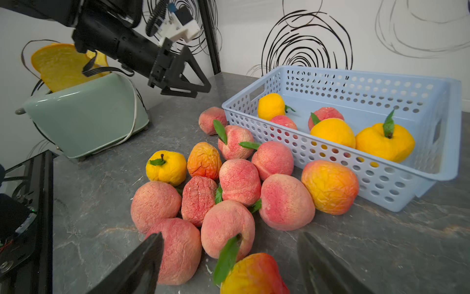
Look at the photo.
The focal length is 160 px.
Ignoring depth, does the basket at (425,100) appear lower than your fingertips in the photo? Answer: no
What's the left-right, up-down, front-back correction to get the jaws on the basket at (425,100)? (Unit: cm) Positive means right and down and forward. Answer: [36.9, -2.0, 25.6]
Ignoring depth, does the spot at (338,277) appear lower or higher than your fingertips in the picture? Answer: lower
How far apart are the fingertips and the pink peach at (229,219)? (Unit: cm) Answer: 9.8
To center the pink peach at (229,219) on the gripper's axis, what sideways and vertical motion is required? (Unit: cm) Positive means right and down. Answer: [-0.2, 6.7]
